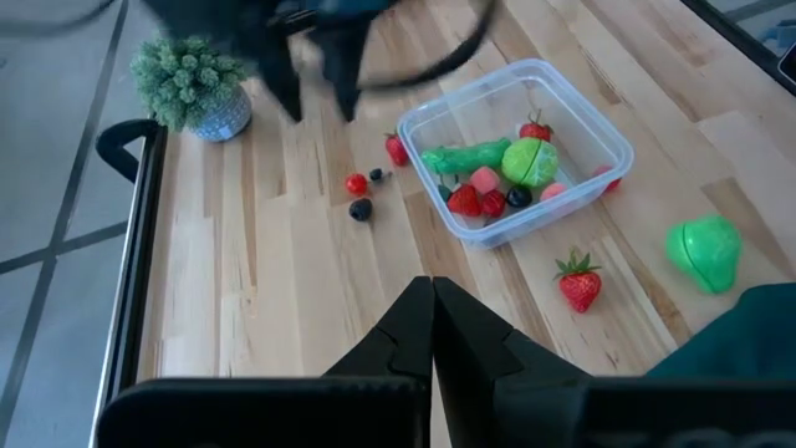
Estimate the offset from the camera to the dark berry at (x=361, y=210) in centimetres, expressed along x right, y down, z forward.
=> [-4.3, -1.9, 43.5]
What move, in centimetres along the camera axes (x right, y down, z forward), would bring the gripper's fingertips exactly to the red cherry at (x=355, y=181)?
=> [-6.3, -7.3, 34.7]
